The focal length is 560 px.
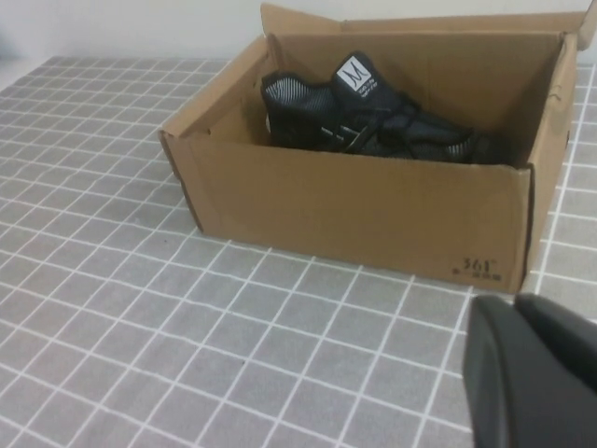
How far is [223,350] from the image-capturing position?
1.534ft

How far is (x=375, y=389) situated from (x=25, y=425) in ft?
0.914

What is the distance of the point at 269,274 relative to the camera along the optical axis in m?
0.527

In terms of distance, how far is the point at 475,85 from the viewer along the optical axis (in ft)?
1.860

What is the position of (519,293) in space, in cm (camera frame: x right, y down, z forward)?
(18.3, 5.0, 45.3)

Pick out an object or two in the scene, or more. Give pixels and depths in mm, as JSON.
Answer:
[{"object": "sneaker", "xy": [363, 117], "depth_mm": 556}, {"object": "box", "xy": [373, 214], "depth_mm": 458}]

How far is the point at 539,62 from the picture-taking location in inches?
20.69

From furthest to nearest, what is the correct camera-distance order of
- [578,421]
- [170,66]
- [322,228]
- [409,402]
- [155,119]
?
[170,66], [155,119], [322,228], [409,402], [578,421]

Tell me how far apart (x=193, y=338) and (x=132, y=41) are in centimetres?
72.5

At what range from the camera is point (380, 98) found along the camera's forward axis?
0.561m

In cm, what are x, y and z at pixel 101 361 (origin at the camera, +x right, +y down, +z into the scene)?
(-16.3, 11.2, 48.6)

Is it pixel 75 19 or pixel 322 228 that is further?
pixel 75 19

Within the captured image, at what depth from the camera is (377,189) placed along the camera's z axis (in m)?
0.436

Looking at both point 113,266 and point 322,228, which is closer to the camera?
point 322,228

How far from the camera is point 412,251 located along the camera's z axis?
0.469m

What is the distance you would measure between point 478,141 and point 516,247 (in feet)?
0.461

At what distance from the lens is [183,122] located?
21.03 inches

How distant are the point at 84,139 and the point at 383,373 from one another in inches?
23.49
